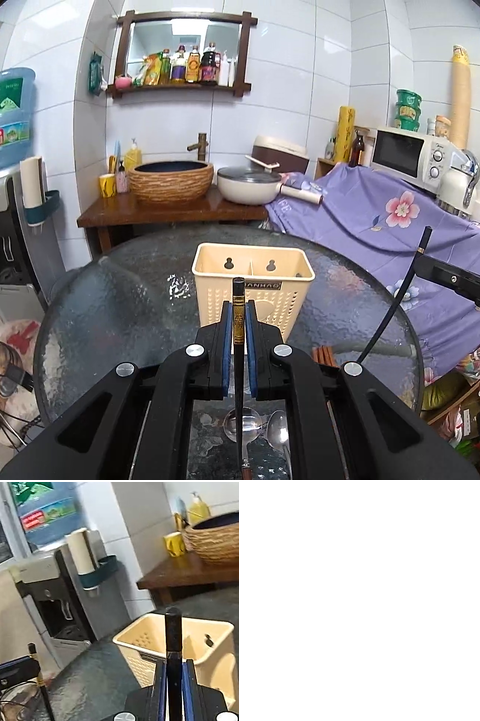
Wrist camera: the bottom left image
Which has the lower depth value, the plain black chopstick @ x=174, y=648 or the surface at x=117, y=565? the plain black chopstick @ x=174, y=648
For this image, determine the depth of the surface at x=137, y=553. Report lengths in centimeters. 114.4 cm
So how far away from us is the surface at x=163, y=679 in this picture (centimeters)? 10.2 cm
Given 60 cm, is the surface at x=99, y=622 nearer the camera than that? no
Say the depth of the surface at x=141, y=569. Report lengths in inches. 45.8 in
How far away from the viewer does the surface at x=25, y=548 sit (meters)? 1.313 m
